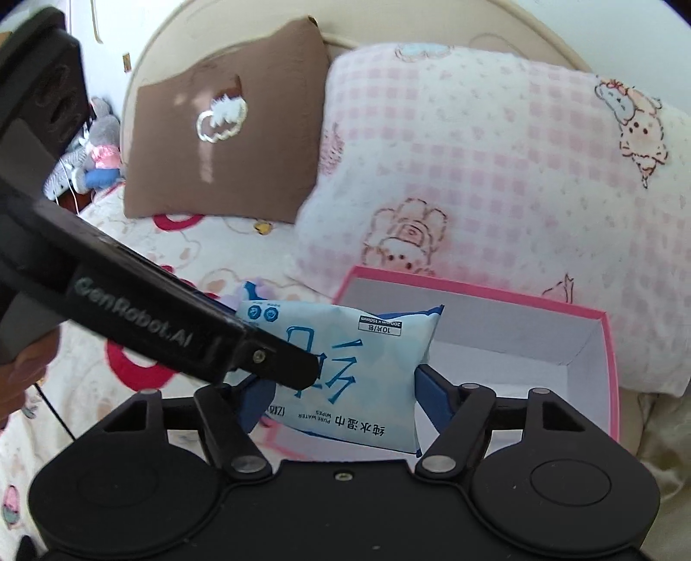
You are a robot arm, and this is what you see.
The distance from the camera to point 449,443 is 6.3 cm.
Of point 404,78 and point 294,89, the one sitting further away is point 294,89.
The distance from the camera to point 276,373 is 10.8 cm.
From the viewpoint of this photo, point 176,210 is 65.7 cm away.
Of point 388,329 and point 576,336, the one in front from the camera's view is point 388,329.
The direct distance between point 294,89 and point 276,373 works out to 46.4 cm.
